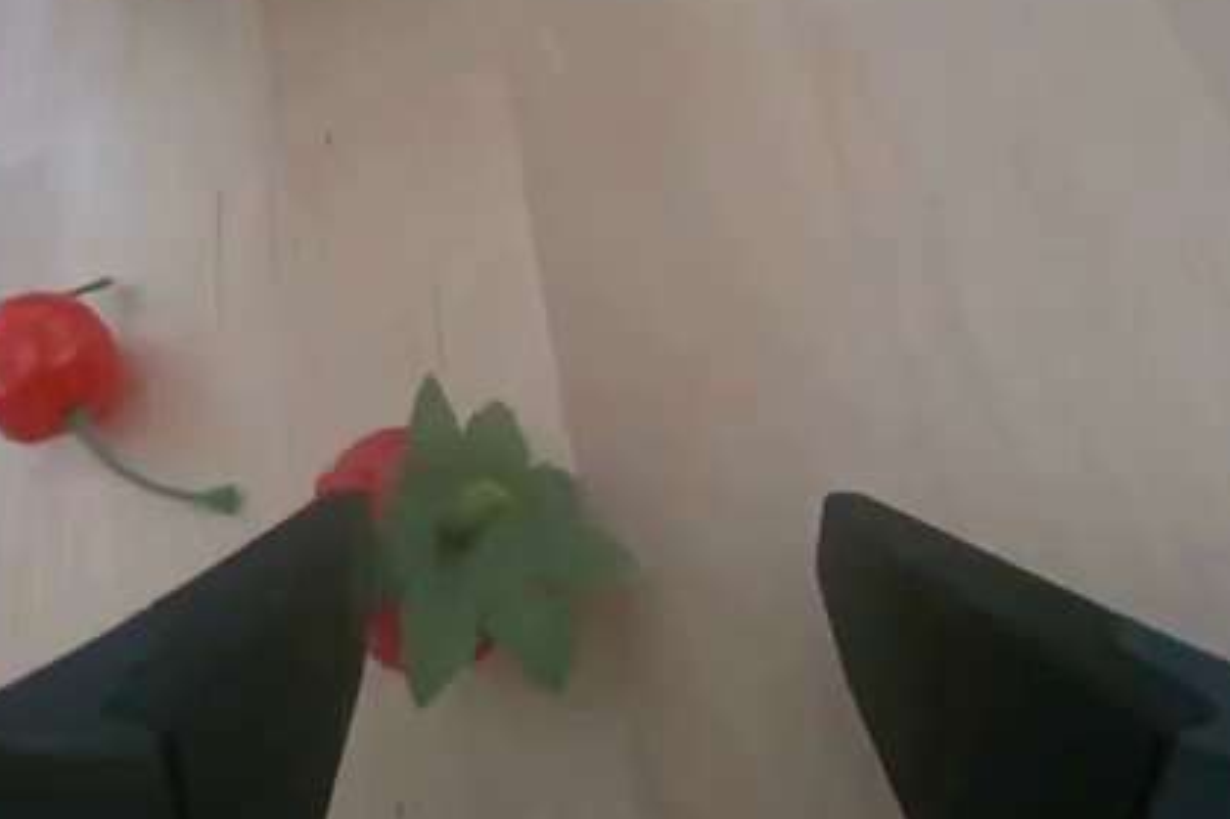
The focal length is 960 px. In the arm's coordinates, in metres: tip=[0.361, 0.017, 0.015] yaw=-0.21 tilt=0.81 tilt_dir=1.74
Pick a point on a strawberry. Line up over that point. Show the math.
Strawberry: at (450, 535)
Spot straight below the gripper: (650, 583)
Gap right in the image: about -0.020 m
Gap up in the image: about 0.004 m
Image right, in the arm's axes = (cos(yaw), sin(yaw)) = (cos(-0.21), sin(-0.21)) = (0.978, -0.208)
Image up, in the arm's axes = (-sin(yaw), cos(yaw)) = (0.208, 0.978)
Move = gap right * image right + gap up * image up = -0.020 * (0.978, -0.208) + 0.004 * (0.208, 0.978) = (-0.019, 0.008) m
Target = tip + move = (0.361, 0.017) + (-0.019, 0.008) = (0.342, 0.025) m
Distance to move = sqrt((-0.019)^2 + 0.008^2) = 0.021 m
Lined up to begin with (within 0.02 m)? 0.021 >= 0.02, so no
